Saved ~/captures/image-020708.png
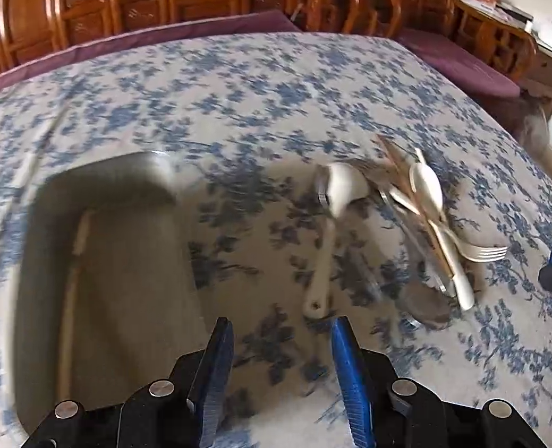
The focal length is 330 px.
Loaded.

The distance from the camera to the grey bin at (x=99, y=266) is 23.2 centimetres.
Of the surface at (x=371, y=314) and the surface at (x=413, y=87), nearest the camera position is the surface at (x=371, y=314).
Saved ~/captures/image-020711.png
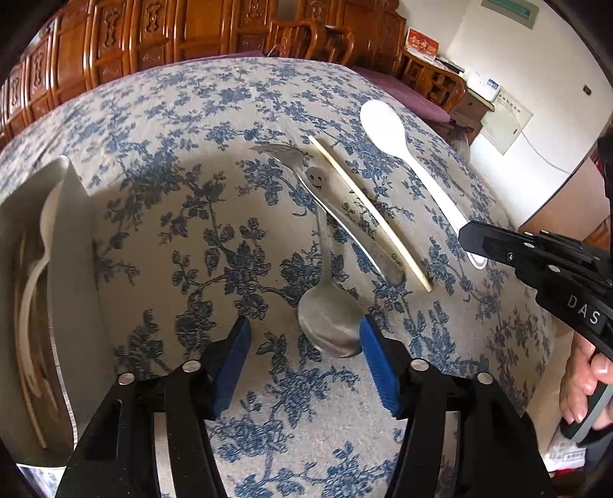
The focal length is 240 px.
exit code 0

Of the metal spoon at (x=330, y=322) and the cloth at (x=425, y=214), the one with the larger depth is the cloth.
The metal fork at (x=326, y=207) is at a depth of 18.2 centimetres.
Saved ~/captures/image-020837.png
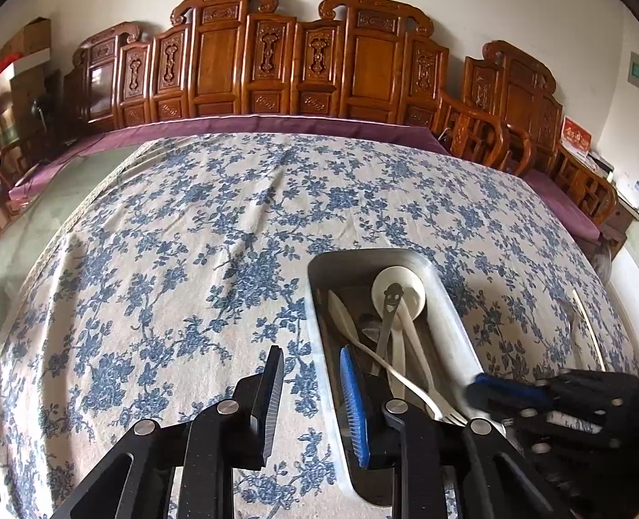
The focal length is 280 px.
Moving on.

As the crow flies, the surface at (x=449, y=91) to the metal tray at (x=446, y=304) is 132.8 centimetres.
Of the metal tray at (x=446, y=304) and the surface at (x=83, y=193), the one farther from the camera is the surface at (x=83, y=193).
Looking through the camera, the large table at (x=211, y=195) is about 40.3 centimetres away.
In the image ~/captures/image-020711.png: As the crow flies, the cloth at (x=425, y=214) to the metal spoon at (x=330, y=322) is 15.7 centimetres.
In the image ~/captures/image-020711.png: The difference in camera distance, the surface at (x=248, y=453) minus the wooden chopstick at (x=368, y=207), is -10.1 centimetres.
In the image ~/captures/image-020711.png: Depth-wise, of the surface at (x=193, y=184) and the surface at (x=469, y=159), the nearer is the surface at (x=193, y=184).
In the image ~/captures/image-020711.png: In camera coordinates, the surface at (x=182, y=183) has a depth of 16.8 centimetres.
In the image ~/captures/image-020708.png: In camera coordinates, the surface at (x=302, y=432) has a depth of 16.9 centimetres.
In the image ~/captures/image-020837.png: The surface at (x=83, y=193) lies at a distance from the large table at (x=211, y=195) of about 32.2 centimetres.
